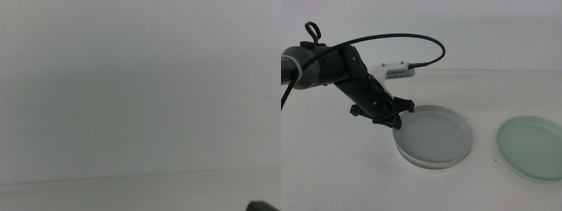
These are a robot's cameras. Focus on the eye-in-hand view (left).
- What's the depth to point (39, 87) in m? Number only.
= 0.613
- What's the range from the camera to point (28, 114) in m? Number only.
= 0.624
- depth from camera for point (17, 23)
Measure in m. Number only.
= 0.585
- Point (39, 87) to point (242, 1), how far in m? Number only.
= 0.317
